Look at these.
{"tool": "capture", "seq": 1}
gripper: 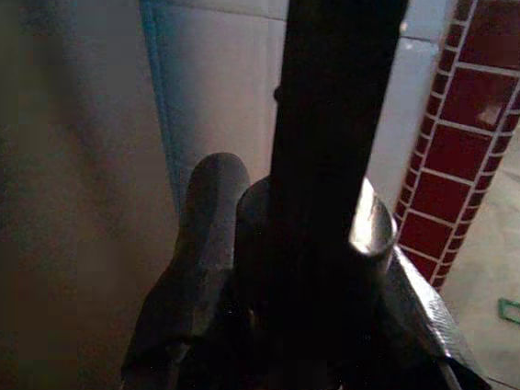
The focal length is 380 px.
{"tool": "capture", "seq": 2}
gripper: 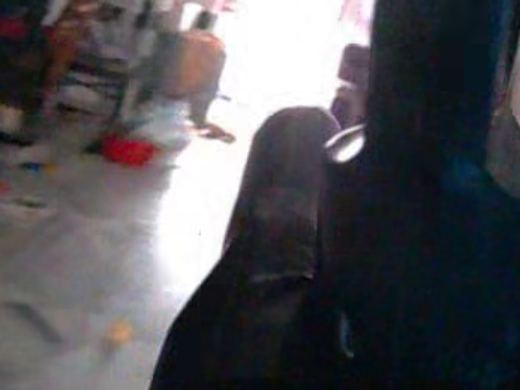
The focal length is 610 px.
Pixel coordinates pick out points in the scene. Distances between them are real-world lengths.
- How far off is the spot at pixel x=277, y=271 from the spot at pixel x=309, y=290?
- 0.4 centimeters
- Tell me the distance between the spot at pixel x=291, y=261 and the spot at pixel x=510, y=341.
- 2.3 centimeters
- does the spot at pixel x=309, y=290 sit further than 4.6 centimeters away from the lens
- Yes
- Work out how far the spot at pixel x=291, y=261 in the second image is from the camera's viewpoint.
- 6.5 centimeters
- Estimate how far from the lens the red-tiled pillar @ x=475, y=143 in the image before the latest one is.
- 31.5 centimeters
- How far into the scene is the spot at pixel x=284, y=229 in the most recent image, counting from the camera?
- 6.8 centimeters
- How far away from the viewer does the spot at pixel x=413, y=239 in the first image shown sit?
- 39.6 centimeters
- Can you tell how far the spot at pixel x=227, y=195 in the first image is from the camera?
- 8.3 centimeters
